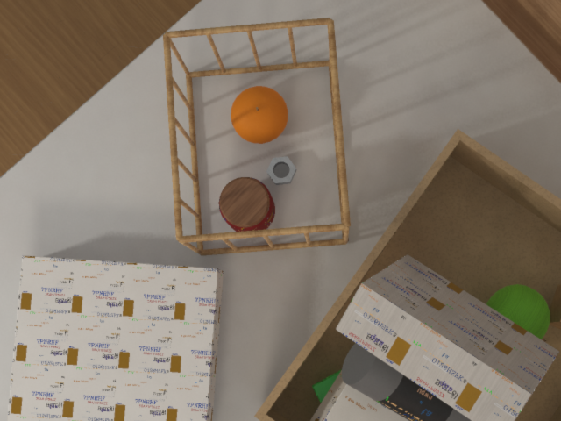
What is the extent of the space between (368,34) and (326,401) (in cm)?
46.3

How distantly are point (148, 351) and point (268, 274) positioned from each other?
179 mm

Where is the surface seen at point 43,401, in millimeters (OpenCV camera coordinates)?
(-280, 225, 1374)

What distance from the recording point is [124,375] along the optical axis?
1.373 metres

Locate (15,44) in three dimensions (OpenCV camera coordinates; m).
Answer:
(-0.504, -0.316, 2.210)

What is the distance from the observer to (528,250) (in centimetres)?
142.8

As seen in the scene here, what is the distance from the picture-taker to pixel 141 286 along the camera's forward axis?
4.538 feet

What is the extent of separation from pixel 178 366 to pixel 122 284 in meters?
0.118

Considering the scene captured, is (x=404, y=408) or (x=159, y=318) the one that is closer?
(x=404, y=408)

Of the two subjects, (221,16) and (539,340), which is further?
(221,16)

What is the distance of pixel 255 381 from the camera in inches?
56.28

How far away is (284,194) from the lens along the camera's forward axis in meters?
1.453

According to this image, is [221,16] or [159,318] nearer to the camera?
[159,318]

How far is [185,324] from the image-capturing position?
4.514ft

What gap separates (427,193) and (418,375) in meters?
0.316

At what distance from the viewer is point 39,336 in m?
1.383

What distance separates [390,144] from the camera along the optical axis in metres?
1.453
